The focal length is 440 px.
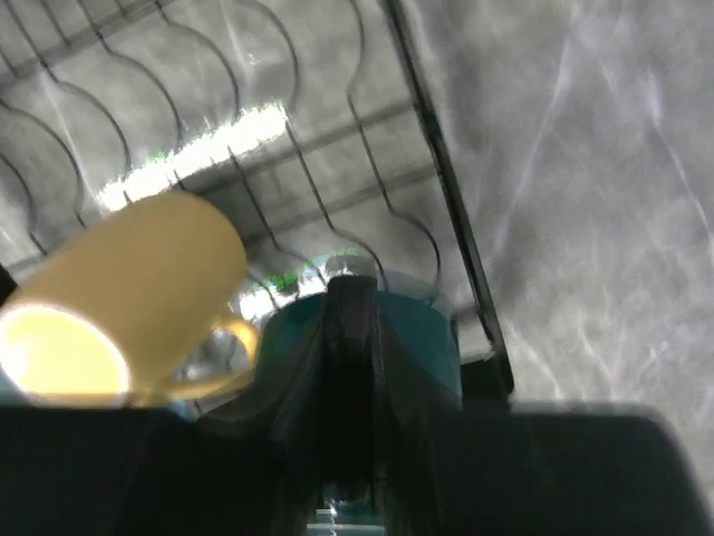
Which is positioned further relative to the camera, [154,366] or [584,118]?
[584,118]

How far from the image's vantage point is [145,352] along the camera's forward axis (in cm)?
18.0

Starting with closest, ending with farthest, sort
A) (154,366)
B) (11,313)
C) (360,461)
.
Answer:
(360,461) → (11,313) → (154,366)

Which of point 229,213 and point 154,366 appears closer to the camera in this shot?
point 154,366

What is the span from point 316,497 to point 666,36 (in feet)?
0.867

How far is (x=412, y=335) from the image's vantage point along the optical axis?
0.153m

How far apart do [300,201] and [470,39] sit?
5.13 inches

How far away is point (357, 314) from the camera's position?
122 millimetres

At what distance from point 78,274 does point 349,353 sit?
0.126 m

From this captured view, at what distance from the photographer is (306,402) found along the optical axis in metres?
0.085

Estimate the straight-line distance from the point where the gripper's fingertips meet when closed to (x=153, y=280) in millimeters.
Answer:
95

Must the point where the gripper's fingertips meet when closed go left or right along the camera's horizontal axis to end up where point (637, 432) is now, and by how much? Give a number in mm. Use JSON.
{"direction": "right", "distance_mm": 26}

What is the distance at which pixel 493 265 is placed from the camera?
0.923 ft

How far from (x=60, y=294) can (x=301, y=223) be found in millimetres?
141

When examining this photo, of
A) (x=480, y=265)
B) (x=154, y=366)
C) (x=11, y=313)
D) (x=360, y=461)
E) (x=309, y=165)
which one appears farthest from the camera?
(x=480, y=265)

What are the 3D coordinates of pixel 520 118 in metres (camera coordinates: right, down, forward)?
(0.086, -0.081, 0.242)

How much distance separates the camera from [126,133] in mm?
259

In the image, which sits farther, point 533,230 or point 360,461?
point 533,230

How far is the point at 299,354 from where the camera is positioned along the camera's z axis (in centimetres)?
10.2

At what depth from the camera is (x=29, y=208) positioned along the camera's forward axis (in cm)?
28.5

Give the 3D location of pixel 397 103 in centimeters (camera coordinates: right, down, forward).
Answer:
(1.8, -9.0, 24.2)

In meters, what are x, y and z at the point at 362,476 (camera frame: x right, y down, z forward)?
(-0.001, 0.052, 0.109)

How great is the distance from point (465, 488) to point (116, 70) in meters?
0.288

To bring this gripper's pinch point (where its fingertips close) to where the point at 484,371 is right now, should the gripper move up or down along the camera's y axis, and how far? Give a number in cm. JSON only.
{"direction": "down", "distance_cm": 5.8}

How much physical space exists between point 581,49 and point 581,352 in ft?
0.639

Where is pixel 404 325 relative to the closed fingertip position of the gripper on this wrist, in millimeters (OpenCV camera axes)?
(19, 2, 5)

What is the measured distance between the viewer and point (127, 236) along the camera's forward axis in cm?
19.6
